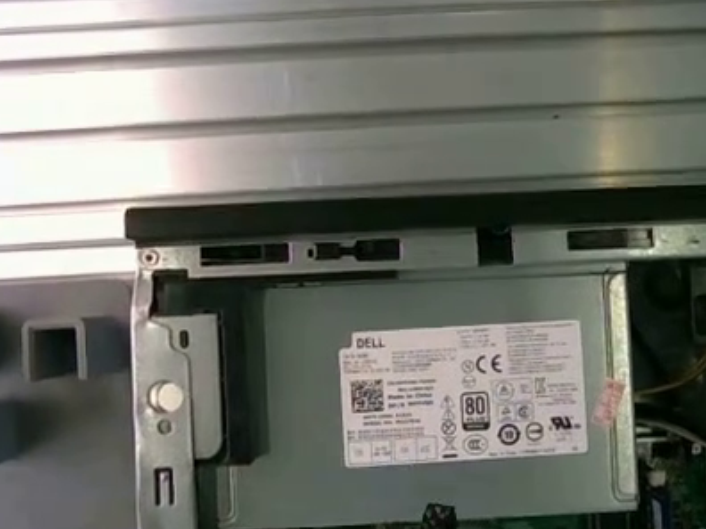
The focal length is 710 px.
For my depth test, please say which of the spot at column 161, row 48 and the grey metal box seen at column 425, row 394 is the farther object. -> spot at column 161, row 48
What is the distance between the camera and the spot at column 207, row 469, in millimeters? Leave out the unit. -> 216
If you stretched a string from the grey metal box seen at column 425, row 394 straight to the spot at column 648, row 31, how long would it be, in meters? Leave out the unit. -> 0.276
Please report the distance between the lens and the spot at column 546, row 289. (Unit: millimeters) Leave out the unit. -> 222
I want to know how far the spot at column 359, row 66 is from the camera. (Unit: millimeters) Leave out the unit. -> 387
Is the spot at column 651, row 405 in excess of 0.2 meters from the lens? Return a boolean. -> True
